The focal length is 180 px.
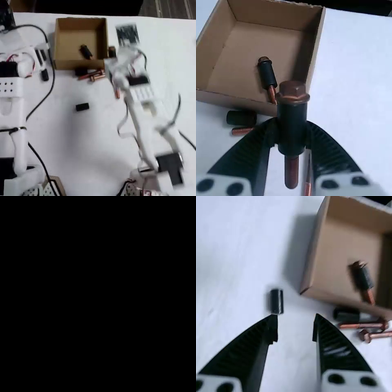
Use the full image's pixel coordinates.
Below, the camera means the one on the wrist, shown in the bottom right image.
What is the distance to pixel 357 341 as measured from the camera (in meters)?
0.29

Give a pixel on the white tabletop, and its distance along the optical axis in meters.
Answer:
(206, 257), 0.275 meters

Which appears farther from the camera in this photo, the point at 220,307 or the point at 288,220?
the point at 288,220

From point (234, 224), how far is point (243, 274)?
92mm

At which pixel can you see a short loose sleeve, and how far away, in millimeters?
(276, 300), 261 millimeters

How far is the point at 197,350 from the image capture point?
0.768 ft

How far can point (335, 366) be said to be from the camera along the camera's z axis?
84 millimetres

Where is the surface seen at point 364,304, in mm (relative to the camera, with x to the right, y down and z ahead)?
(96, 14, 257)

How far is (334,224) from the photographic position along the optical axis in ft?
1.15

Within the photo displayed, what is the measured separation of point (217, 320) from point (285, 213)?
0.726ft

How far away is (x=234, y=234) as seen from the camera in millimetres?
299

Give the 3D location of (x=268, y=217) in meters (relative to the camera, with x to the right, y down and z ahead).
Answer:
(-0.045, -0.136, 0.326)

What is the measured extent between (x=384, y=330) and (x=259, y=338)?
0.25 metres

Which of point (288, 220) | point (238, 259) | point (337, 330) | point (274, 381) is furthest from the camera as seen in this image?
point (288, 220)

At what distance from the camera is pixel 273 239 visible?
31.4 cm

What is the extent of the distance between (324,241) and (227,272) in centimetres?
17.9

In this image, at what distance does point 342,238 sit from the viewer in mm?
349

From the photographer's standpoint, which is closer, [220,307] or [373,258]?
[220,307]

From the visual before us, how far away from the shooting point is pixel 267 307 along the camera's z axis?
273mm
